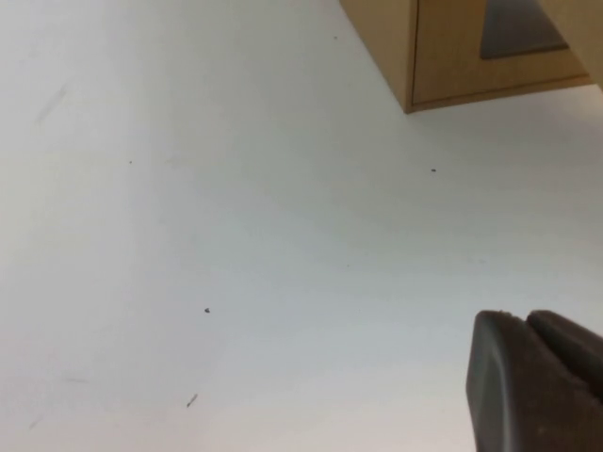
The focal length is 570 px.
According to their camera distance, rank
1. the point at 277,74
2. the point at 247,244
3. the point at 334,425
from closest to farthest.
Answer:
1. the point at 334,425
2. the point at 247,244
3. the point at 277,74

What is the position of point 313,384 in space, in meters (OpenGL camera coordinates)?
(0.004, -0.065, -0.242)

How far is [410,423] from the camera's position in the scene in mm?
224

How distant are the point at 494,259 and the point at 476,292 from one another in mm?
24

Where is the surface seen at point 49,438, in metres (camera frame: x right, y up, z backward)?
(-0.106, -0.086, -0.240)

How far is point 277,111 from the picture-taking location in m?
0.409

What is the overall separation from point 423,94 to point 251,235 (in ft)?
0.486

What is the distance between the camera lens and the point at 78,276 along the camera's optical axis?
311mm

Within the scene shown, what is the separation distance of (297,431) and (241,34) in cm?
37.9

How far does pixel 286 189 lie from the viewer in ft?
1.132

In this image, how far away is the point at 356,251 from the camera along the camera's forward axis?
0.981 ft

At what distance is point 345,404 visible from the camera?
0.234m

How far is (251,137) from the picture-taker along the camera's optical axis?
391mm

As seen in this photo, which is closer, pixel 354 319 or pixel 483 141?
pixel 354 319

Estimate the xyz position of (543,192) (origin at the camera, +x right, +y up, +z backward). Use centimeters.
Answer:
(12.9, 2.1, -31.2)

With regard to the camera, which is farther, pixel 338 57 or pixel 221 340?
pixel 338 57

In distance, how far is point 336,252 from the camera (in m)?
0.301

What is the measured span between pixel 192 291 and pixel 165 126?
0.168 m

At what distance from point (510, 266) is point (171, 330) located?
166 millimetres

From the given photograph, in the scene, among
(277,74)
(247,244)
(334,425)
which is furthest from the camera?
(277,74)

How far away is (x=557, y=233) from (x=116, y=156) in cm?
28.2

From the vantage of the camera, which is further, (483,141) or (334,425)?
(483,141)

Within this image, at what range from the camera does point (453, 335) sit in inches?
9.86
